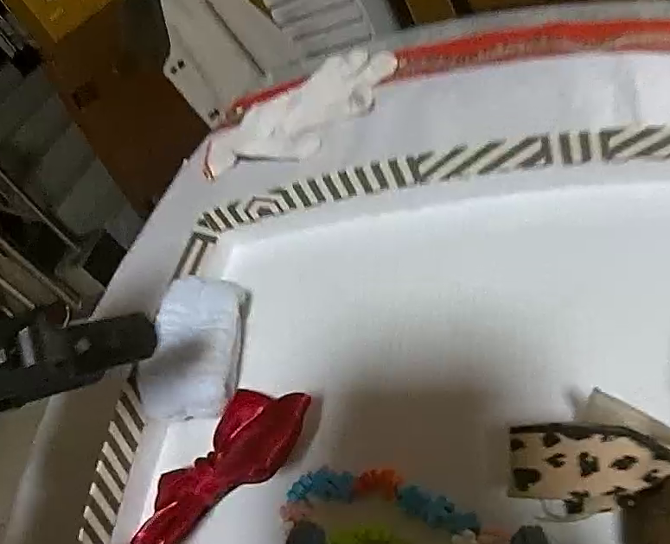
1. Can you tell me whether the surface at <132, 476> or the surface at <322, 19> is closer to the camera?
the surface at <132, 476>
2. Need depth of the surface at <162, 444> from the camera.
roughly 27.9 centimetres
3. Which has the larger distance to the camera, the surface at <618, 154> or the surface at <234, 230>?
the surface at <234, 230>
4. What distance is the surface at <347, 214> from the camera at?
roughly 32.2 centimetres
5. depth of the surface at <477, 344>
roughly 22.7 centimetres
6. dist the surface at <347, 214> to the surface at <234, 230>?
roughly 8.2 centimetres
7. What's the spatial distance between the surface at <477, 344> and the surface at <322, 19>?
roughly 98.2 centimetres
